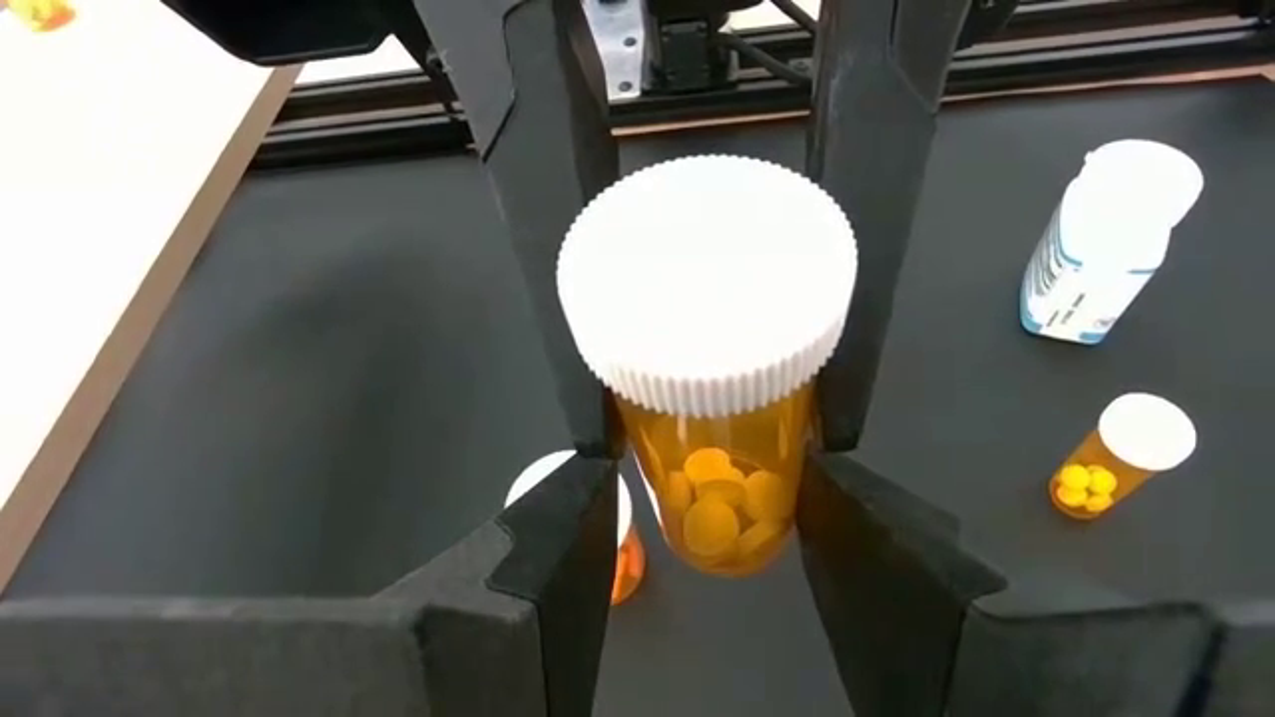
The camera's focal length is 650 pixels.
the white cap located at column 706, row 259 width (real)	1.0 inches
the white cap located at column 706, row 259 distance from viewpoint	2.3 inches
closer one (the small bottle located at column 1140, row 445, the white bottle located at column 1130, row 196)	The small bottle
